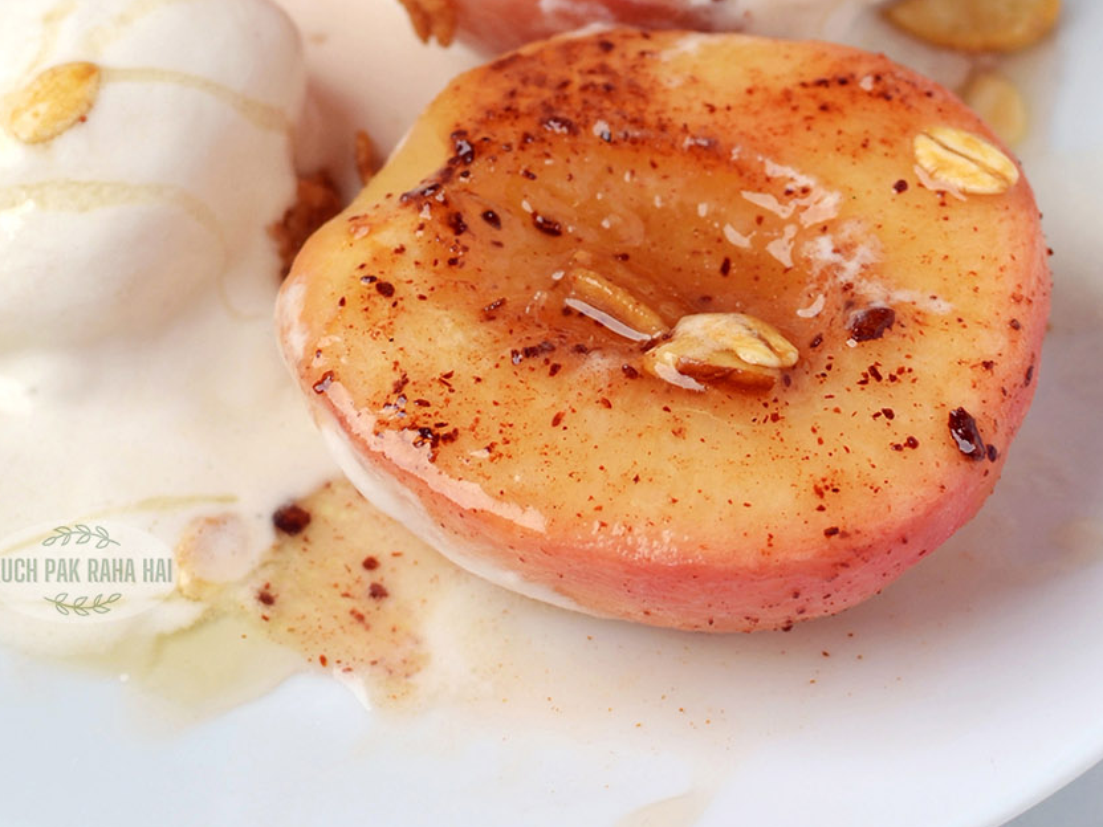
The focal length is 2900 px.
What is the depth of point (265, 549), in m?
0.264
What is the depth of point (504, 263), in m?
0.257
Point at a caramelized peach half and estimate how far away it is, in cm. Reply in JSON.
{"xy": [676, 324], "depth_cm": 25.2}
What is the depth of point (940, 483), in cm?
24.2
